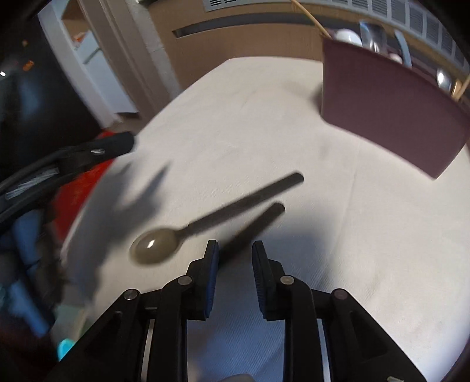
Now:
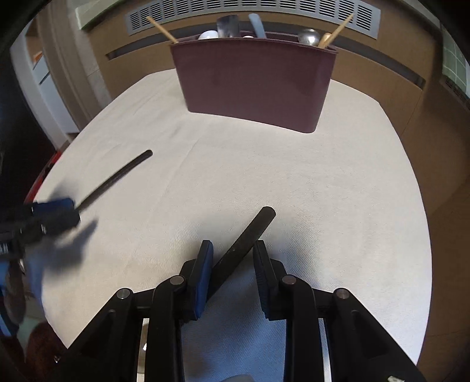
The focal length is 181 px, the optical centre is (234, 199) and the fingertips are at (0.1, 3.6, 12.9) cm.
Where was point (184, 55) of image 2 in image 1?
[341, 57]
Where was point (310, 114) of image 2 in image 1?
[440, 163]
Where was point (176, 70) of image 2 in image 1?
[326, 71]
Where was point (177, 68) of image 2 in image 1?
[327, 70]
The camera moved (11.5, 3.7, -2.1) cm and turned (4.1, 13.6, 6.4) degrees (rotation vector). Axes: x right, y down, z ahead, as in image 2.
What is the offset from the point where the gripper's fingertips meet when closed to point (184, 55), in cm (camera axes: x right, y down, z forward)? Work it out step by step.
Match in image 1: (341, 57)
Lens distortion: too large to triangulate
Depth by eye ≈ 15.3 cm
Right of the camera ≈ -5.7 cm
Down from the camera ≈ -16.4 cm
Offset = (right, down, depth) - fingertips = (-5.7, -16.4, 15.3) - (0.1, 3.6, 12.9) = (-5.8, -20.0, 2.4) cm
If I closed now, would that point be between the fingertips? no
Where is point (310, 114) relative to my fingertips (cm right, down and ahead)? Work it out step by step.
Match in image 1: (440, 163)
Lens distortion: too large to triangulate
Depth by eye ≈ 16.9 cm
Right of the camera ≈ 8.3 cm
Down from the camera ≈ -9.3 cm
Offset = (right, down, depth) - fingertips = (8.3, -9.3, 16.9) - (0.1, 3.6, 12.9) = (8.2, -12.9, 4.0) cm
If I closed now, would that point be between the fingertips? no
